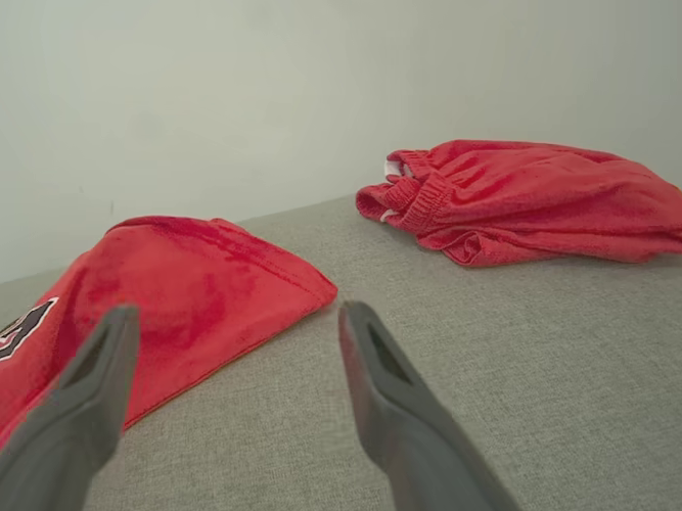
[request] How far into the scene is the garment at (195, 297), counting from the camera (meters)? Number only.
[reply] 0.29
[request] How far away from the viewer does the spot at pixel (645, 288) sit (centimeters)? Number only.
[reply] 30
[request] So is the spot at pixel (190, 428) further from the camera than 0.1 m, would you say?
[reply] Yep.
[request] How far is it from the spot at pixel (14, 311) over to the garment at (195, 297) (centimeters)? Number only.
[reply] 19
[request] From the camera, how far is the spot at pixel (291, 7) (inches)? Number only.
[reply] 22
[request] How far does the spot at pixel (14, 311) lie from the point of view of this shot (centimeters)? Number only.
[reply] 36
